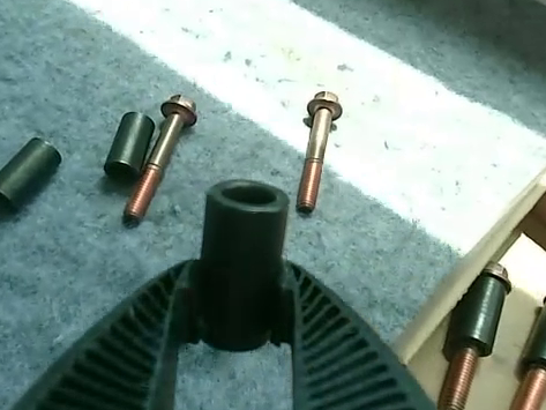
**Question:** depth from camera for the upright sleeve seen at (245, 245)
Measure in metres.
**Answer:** 0.110 m

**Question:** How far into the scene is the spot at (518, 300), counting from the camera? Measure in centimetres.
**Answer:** 26.5 cm

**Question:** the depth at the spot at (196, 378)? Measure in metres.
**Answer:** 0.221 m

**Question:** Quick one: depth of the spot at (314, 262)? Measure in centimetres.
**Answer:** 25.9 cm

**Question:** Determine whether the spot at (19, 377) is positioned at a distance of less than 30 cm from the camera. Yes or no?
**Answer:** Yes

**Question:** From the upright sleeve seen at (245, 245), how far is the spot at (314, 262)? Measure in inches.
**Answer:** 6.0 in

